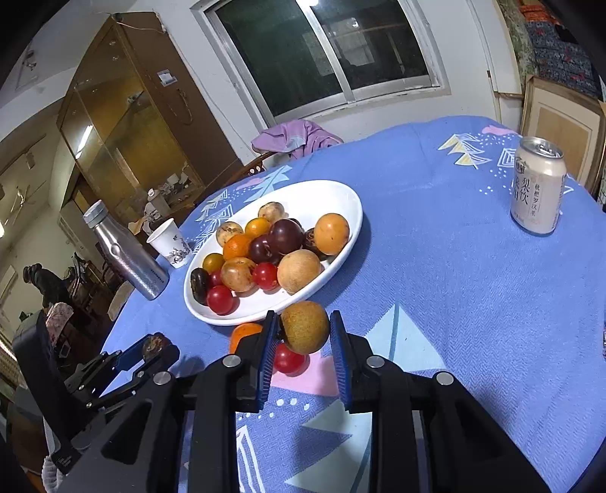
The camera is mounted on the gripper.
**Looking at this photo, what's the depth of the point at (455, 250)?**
Roughly 19.6cm from the viewpoint.

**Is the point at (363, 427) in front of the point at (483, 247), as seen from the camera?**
Yes.

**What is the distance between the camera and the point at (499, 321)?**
13.0cm, roughly.

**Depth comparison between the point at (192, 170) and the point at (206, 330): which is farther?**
The point at (192, 170), by depth.

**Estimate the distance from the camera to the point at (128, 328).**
I'd estimate 34.1cm.

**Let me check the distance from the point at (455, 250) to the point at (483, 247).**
About 3.3cm apart.

